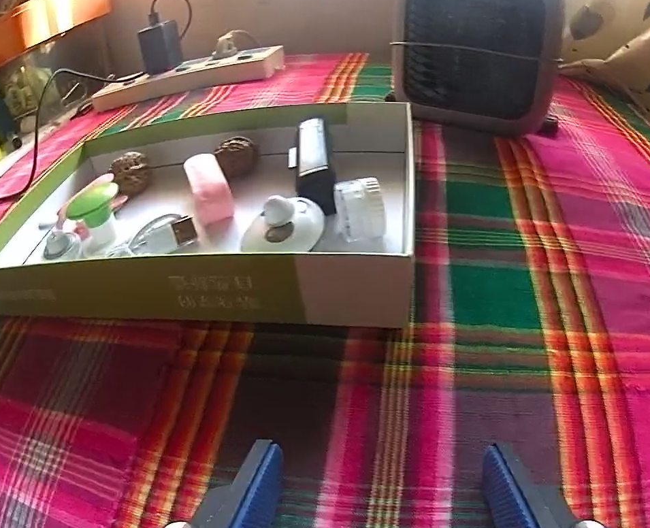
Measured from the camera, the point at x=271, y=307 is 15 cm away.
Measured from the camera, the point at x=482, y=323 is 15 cm away.
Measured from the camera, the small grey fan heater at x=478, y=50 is 24 cm away.
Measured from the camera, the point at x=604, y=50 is 39 cm away.
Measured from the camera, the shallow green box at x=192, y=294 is 15 cm away.
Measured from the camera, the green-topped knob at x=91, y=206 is 20 cm away.
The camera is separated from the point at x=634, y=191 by 22 cm.
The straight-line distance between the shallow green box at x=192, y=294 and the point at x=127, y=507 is 8 cm.
